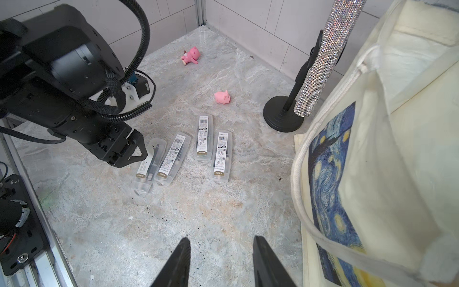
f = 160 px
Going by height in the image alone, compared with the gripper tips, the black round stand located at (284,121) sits higher.
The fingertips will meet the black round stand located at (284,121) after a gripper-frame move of 0.167 meters right, 0.038 meters down and 0.367 meters forward.
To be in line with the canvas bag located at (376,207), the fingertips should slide 0.136 meters right.
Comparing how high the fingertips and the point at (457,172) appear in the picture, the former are lower.
